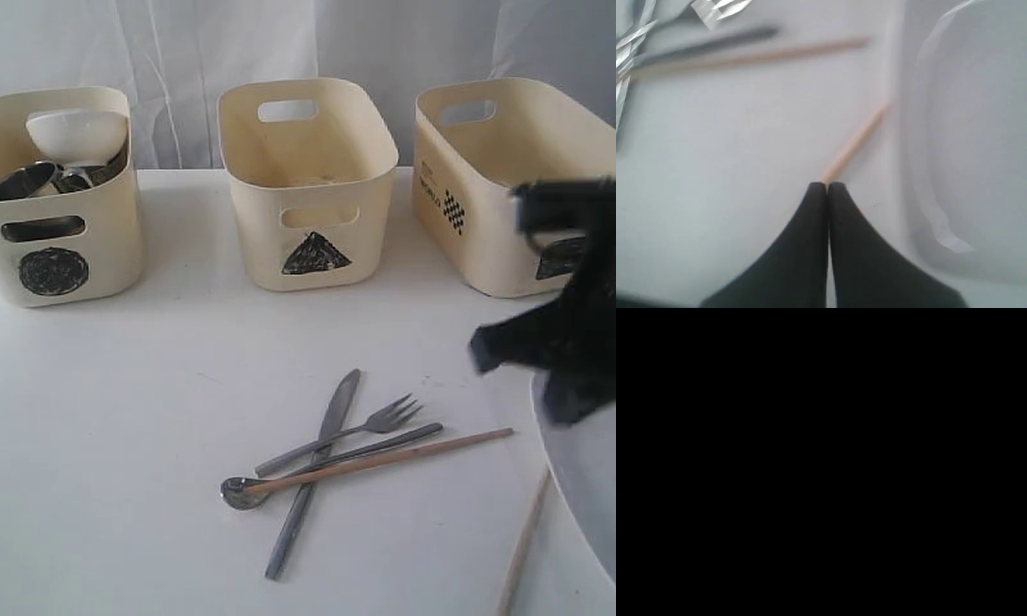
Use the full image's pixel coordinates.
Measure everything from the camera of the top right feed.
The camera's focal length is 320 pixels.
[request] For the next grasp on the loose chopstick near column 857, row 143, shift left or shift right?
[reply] right
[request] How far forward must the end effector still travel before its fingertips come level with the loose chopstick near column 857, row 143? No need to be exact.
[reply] 0.13 meters
